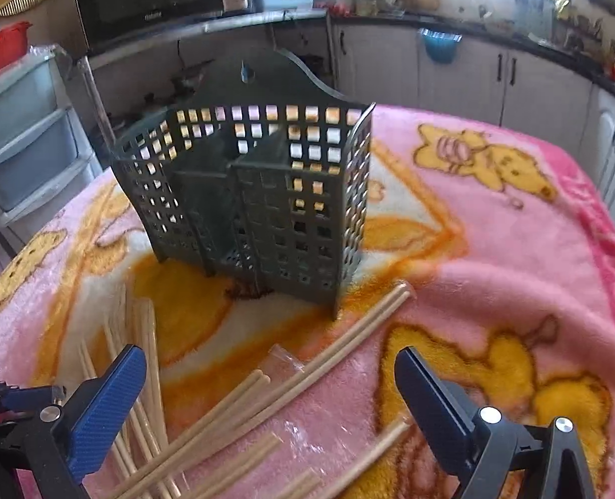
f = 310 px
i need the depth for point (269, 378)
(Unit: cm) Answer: 17.6
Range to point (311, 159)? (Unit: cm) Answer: 21.4
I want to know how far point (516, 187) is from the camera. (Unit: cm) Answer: 31.1
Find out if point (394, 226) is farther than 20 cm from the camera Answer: yep
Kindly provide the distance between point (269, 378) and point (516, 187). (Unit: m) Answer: 0.352
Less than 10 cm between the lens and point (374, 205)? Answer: nope
